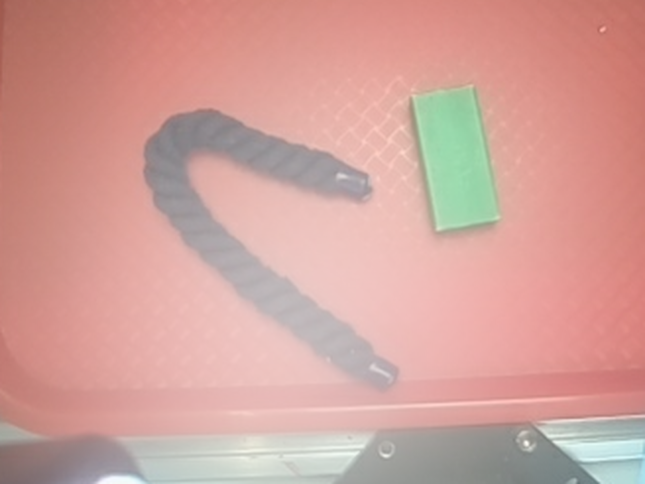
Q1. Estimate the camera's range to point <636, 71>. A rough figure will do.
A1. 294 mm

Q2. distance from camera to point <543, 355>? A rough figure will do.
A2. 287 mm

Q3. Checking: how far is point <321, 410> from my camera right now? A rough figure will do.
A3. 281 mm

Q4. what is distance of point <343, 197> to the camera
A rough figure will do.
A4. 305 mm

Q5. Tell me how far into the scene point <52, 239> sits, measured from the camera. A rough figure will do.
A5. 319 mm

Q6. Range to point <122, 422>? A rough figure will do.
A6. 293 mm

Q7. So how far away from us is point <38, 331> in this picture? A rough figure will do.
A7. 315 mm

